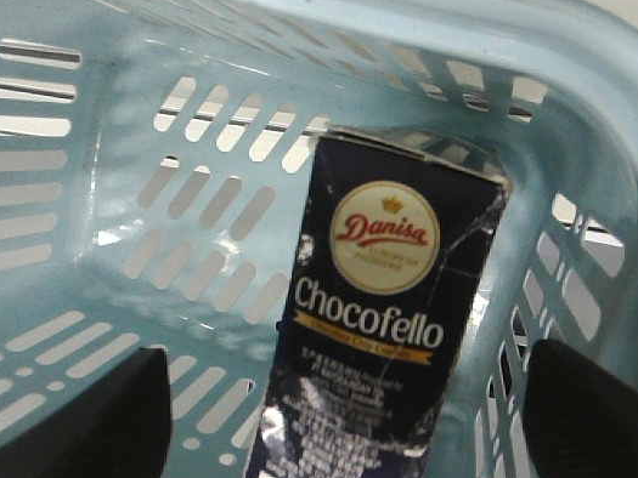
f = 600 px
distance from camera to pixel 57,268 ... 33 centimeters
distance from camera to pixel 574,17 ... 11 centimeters
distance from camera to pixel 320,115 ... 28 centimeters
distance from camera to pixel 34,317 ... 31 centimeters
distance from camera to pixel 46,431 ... 8 centimeters
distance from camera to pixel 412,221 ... 12 centimeters
